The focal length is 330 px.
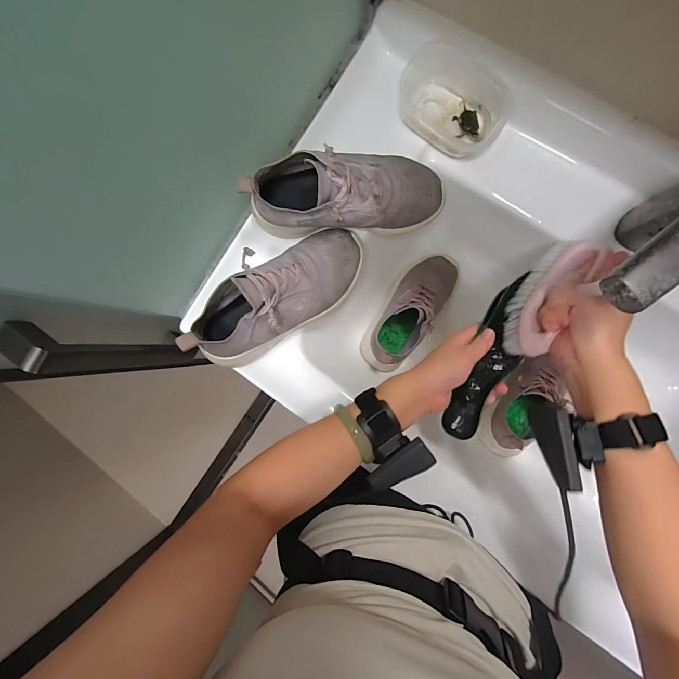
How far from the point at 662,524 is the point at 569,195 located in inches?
14.15

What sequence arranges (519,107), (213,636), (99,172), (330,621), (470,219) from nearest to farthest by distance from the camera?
1. (213,636)
2. (330,621)
3. (99,172)
4. (519,107)
5. (470,219)

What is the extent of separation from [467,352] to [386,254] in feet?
0.730

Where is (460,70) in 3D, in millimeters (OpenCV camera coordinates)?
(143, -318, 396)

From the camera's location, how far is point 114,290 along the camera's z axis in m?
0.371

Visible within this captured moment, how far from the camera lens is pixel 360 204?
369 mm

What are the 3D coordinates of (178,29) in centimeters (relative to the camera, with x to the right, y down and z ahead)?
(-17.6, -33.7, 36.4)

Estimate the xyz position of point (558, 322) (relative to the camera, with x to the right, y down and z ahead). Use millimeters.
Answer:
(214, -17, 326)

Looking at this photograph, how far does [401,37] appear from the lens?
41.2 cm

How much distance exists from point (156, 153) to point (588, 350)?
19.54 inches

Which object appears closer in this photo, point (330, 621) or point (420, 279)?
point (330, 621)

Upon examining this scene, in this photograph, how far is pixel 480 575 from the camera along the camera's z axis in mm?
301

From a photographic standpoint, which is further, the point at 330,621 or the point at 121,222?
the point at 121,222

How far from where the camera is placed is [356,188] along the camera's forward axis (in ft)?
1.196

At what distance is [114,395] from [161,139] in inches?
50.19

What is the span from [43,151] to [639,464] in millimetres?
547

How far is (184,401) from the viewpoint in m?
1.473

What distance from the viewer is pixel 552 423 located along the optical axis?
0.285m

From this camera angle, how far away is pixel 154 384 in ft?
4.532

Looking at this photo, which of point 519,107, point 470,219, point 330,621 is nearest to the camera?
point 330,621

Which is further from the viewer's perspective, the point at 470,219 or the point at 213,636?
the point at 470,219

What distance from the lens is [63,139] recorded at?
303 millimetres

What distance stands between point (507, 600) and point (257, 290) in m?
0.375
